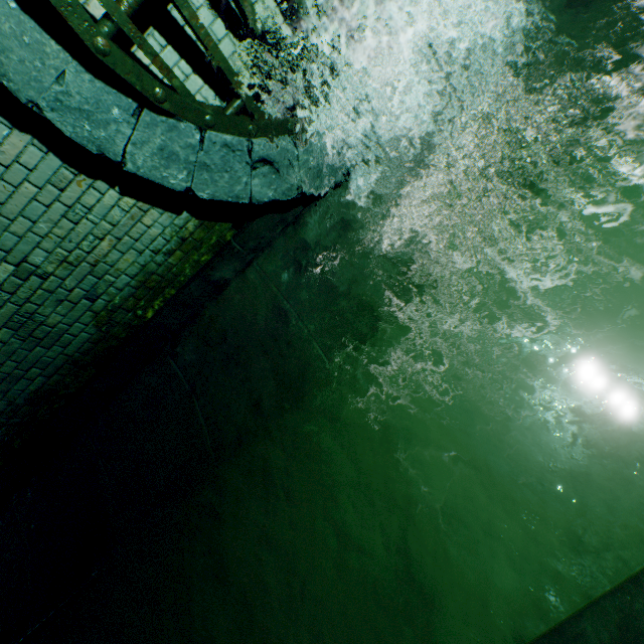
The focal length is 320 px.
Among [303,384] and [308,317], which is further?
[308,317]

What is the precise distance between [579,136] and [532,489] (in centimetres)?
230

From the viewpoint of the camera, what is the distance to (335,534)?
1.99m

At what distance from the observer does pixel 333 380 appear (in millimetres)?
2518

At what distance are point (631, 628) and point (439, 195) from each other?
256 cm

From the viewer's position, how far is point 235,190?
2.48 m

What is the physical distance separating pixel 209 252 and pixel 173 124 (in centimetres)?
112

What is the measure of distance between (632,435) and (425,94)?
8.96 ft

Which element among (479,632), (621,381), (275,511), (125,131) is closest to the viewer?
(479,632)

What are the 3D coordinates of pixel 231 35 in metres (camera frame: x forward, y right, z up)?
(2.16, -0.60, 1.92)

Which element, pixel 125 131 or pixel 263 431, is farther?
pixel 263 431

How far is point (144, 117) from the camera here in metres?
1.99

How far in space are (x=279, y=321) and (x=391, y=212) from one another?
135cm

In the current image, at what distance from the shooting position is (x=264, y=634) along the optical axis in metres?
1.95

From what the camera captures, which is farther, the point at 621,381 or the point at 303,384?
the point at 303,384

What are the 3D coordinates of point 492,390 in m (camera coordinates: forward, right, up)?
(1.89, 1.00, -0.40)

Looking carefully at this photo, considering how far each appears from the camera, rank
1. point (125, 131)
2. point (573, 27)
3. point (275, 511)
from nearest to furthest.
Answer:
point (125, 131), point (275, 511), point (573, 27)

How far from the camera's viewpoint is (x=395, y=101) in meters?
2.59

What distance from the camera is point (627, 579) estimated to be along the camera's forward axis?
49.9 inches

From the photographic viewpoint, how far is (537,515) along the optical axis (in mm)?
1540

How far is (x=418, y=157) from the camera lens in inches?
108

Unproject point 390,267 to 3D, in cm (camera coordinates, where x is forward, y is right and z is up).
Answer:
(255, 55, 43)

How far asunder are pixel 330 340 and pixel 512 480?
56.7 inches
